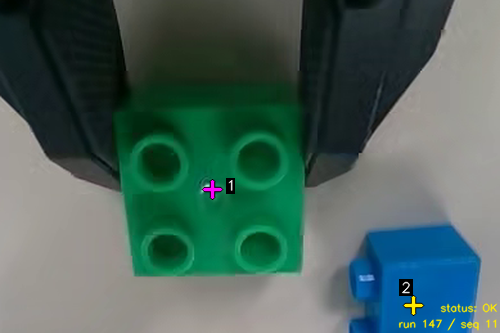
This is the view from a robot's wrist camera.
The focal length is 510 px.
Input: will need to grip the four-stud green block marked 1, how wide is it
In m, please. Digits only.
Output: 0.030
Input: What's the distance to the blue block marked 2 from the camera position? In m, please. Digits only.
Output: 0.102
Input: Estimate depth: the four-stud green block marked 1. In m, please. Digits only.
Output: 0.083
